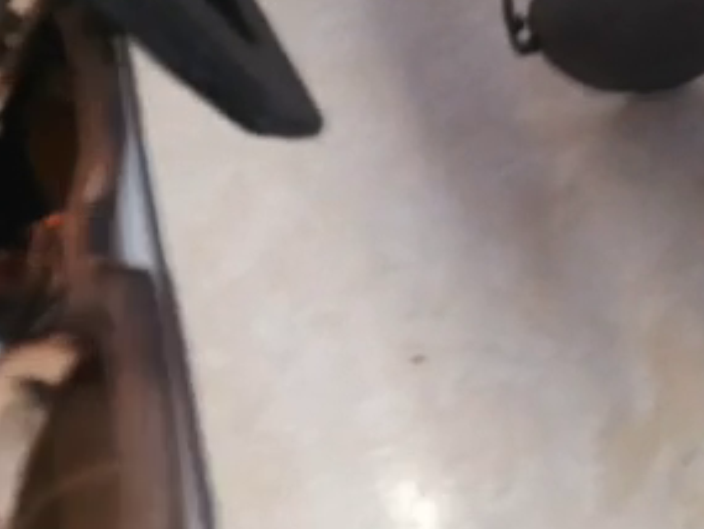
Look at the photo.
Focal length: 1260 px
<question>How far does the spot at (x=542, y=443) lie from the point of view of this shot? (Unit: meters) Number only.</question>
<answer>0.302</answer>
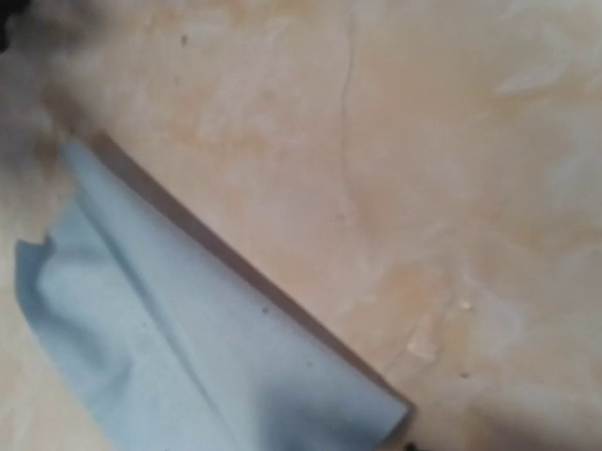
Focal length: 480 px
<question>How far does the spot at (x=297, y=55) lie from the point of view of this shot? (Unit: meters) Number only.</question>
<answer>0.148</answer>
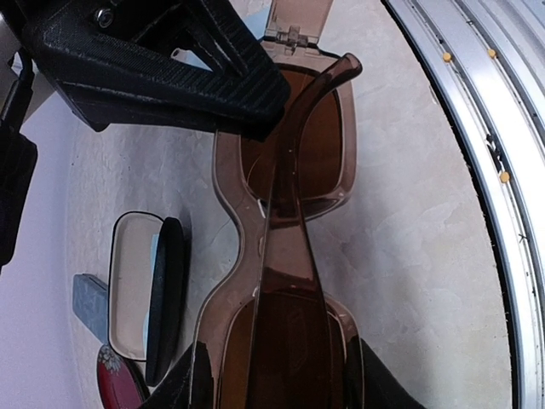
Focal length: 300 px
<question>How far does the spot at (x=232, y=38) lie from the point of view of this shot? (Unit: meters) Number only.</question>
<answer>0.082</answer>
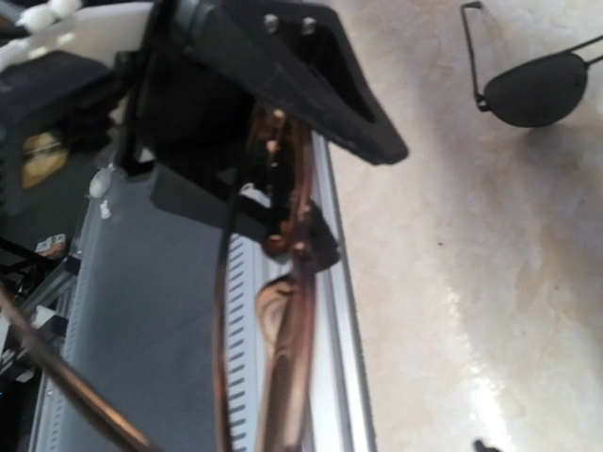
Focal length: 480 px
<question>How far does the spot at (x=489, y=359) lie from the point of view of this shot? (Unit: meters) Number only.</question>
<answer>0.235</answer>
